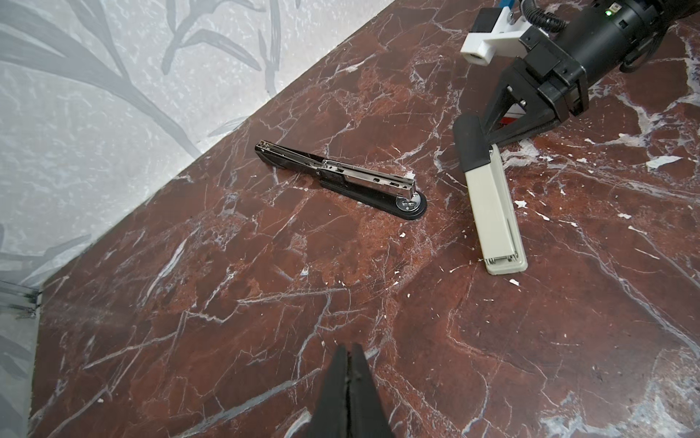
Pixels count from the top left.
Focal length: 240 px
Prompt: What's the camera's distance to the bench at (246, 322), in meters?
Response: Approximately 0.287 m.

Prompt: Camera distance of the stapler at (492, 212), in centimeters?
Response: Approximately 23.3 cm.

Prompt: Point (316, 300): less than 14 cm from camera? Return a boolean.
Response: False

